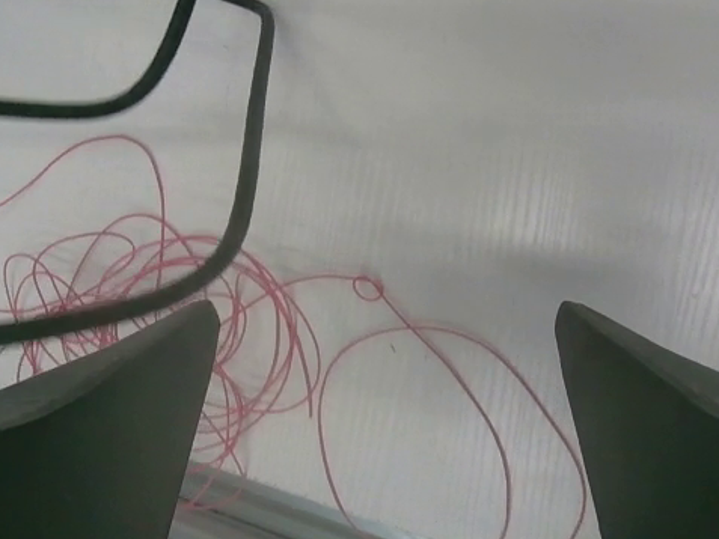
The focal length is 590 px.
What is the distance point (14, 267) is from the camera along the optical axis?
0.376 metres

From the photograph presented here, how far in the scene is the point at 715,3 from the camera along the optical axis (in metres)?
0.220

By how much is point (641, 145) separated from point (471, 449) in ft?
0.500

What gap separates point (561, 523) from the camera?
10.07 inches

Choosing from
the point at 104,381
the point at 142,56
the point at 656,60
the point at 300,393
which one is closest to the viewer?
the point at 104,381

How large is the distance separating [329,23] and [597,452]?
236mm

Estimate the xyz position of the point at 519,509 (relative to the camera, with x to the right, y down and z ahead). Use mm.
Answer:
(72, 108, 263)

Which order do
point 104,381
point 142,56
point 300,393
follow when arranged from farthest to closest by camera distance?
1. point 142,56
2. point 300,393
3. point 104,381

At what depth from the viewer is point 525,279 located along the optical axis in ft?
0.835

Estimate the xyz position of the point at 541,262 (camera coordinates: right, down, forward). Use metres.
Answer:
(0.079, -0.003, 0.251)

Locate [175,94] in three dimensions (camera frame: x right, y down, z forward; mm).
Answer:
(-100, -96, 321)

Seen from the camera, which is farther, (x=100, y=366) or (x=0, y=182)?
(x=0, y=182)

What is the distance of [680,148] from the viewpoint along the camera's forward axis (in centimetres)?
22.8

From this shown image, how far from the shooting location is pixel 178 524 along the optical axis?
33.8 cm

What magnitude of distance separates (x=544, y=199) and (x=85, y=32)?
27.8 centimetres

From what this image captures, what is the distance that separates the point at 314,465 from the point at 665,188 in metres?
0.210

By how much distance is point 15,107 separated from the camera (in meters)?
0.363

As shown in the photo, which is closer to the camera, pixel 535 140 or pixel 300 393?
pixel 535 140

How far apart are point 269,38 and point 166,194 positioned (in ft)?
0.334

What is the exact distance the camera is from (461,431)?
270 mm

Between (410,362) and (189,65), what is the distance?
196 millimetres

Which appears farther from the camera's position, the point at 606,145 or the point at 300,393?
the point at 300,393

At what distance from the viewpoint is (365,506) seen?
29.2cm
